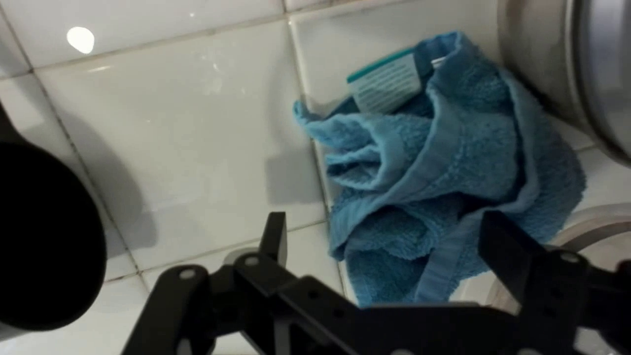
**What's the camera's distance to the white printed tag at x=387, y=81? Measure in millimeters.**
Its depth is about 175 mm.

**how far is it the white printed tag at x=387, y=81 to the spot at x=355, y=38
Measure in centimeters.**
They're about 2.6 cm apart.

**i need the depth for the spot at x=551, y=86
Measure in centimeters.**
Roughly 15.7 cm.

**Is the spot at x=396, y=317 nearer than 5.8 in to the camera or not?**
Yes.

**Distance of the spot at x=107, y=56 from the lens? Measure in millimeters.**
I'd estimate 157 mm.

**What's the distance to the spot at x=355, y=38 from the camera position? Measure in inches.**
Somewhere near 6.8 in.

